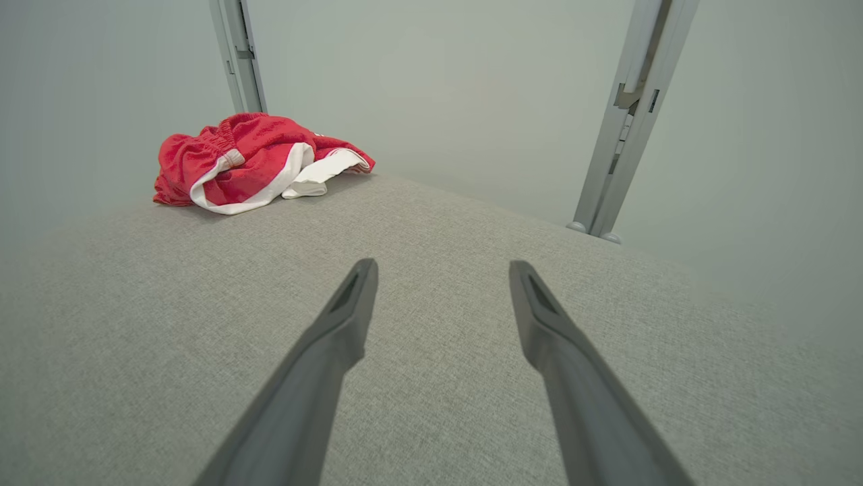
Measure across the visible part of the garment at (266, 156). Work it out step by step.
Actual size ≈ 24.0 cm
Edge pixels: (155, 182), (341, 140)
Size in pixels = √((341 − 155)² + (182 − 140)²) = 191 px
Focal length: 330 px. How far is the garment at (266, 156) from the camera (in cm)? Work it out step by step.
Distance = focal length × actual size / size in pixels = 330 × 24.0 / 191 = 41.5 cm
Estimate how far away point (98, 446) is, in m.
0.181
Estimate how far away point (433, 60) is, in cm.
68.9
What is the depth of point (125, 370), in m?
0.219
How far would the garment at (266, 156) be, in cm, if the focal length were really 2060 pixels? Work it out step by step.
Distance = focal length × actual size / size in pixels = 2060 × 24.0 / 191 = 258.8 cm
